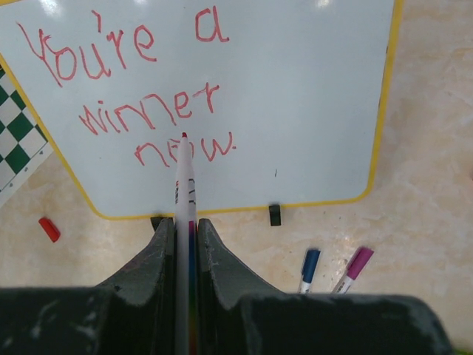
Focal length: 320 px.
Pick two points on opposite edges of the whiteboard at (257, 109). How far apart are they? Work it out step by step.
Actual span ≈ 34.9 cm
Edge pixels: (32, 109), (383, 109)
Apparent span = 383 − 32 = 351 px
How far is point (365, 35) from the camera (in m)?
0.252
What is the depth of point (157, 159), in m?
0.362
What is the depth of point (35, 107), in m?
0.332
